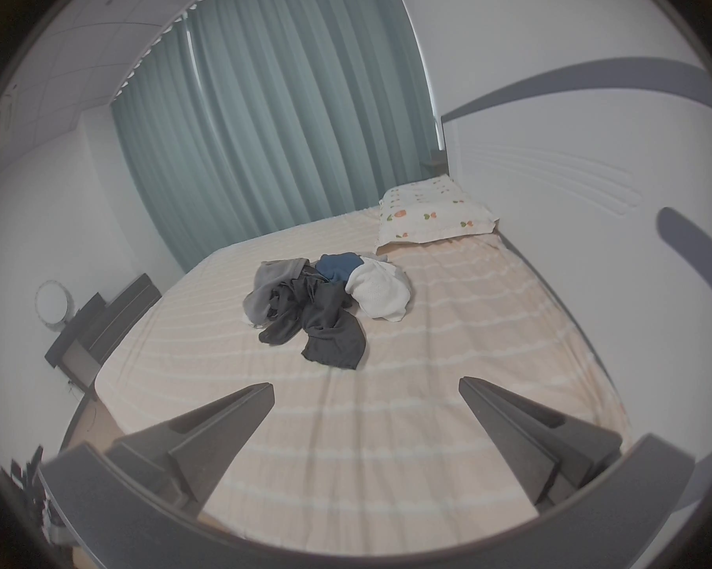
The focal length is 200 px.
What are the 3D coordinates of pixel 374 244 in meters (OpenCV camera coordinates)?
(0.073, -0.156, 0.787)

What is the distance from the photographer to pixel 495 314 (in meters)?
0.38

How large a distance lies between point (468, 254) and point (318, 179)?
134.4 centimetres

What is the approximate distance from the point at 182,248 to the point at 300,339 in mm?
2771

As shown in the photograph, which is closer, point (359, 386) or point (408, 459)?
point (408, 459)

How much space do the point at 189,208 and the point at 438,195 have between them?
2.45 meters

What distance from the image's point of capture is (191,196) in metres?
1.69

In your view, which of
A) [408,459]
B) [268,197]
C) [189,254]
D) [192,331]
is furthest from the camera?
[189,254]

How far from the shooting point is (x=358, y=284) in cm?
46.3

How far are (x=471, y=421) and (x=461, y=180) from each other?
0.97m

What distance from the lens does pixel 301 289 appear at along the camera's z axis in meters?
0.54

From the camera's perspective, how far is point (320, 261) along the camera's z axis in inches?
24.36

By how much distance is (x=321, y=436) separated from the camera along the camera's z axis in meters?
0.29

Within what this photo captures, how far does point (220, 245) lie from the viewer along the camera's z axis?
2011mm

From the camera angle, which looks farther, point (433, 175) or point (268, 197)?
point (268, 197)

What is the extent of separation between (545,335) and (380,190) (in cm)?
149.1

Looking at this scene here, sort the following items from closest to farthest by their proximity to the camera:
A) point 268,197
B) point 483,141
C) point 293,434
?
point 293,434 → point 483,141 → point 268,197

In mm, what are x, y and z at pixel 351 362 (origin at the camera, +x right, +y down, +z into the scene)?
(-9, 151, 379)

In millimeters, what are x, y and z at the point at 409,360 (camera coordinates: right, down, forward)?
(99, 143, 361)

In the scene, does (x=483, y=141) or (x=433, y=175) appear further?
(x=433, y=175)

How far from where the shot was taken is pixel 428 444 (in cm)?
23.6

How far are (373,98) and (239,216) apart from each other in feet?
5.10

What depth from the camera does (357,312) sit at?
0.51m
